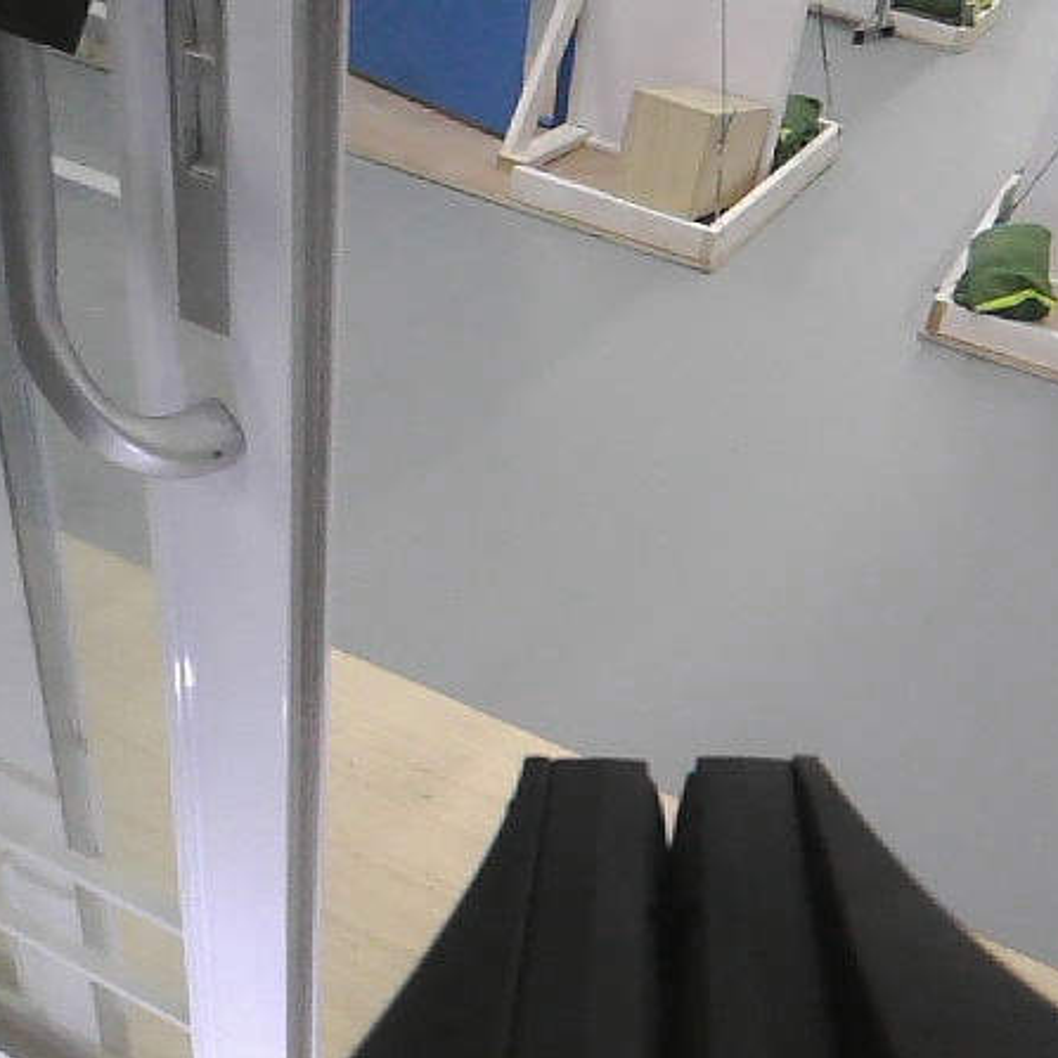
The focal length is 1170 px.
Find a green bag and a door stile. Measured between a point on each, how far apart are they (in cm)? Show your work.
Green bag: pixel (1007, 268), depth ≈ 254.6 cm
Door stile: pixel (237, 708), depth ≈ 62.4 cm
Difference in the image plane ≈ 116.4 cm
Depth difference = 254.6 - 62.4 = 192.2 cm
Total distance = √(difference in the image plane² + depth difference²) = √(116.4² + 192.2²) = 224.7 cm
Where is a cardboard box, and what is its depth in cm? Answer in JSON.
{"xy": [697, 145], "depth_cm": 268.1}
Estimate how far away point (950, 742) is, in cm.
154.7
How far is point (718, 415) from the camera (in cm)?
213.4
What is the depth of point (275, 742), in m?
0.621
